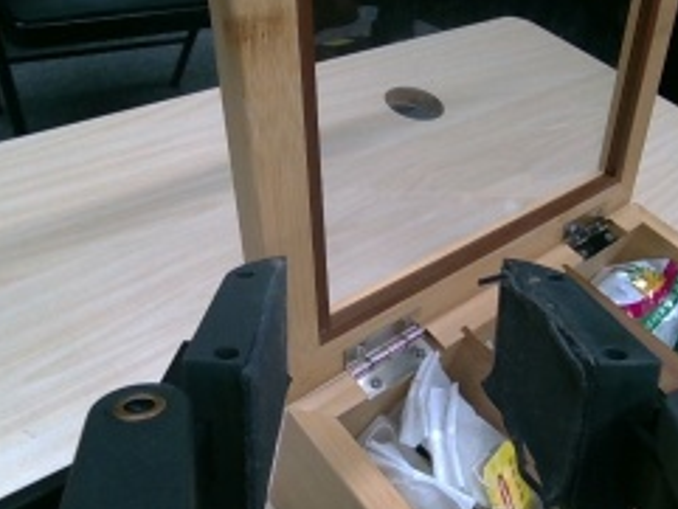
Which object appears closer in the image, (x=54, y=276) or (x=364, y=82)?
(x=364, y=82)

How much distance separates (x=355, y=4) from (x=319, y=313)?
0.09 metres

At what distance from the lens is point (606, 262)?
30.8 centimetres

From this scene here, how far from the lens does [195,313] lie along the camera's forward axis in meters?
0.32

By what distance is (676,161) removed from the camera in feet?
1.67

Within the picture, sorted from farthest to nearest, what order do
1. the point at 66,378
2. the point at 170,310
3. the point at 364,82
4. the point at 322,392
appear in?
the point at 170,310 > the point at 66,378 > the point at 322,392 > the point at 364,82

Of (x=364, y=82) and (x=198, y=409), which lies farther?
(x=364, y=82)

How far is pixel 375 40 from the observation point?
17.9 cm

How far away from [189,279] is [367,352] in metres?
0.14

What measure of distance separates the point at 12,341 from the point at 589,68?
29.0 cm

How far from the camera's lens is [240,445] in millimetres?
80

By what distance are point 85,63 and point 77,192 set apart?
1370 mm

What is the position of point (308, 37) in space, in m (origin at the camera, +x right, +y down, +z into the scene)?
(-0.008, -0.054, 0.155)

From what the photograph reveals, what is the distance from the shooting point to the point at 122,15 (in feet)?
3.27

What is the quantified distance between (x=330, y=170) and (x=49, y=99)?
1.45m

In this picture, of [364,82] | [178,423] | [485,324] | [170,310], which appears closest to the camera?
[178,423]

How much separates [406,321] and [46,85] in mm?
1495

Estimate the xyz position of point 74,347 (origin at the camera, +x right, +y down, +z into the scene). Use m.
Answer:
(-0.127, 0.045, 0.291)

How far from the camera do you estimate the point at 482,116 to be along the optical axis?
0.756 ft

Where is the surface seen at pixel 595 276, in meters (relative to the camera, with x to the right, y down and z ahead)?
(0.128, 0.011, 0.304)

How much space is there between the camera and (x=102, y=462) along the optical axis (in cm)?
6.4

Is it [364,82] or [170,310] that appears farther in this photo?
[170,310]

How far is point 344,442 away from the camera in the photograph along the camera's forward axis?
197 millimetres
